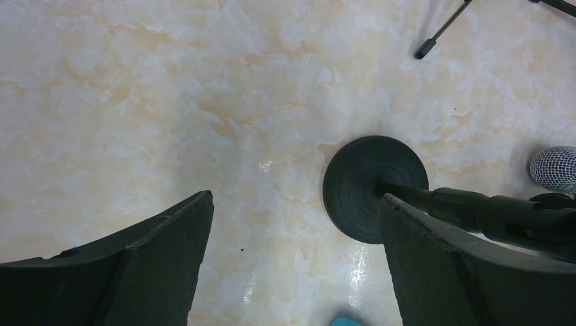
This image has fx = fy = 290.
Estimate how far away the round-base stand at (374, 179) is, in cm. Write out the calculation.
Physical size ~ 10.8 cm
Edge pixels: (335, 225), (405, 143)
Apparent size = sqrt((405 - 335)**2 + (225 - 143)**2) = 108 px
Distance from the camera = focal length * physical size / apparent size = 290 * 10.8 / 108 = 29.0 cm
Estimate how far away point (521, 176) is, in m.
0.33
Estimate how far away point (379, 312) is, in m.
0.31
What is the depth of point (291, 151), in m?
0.29
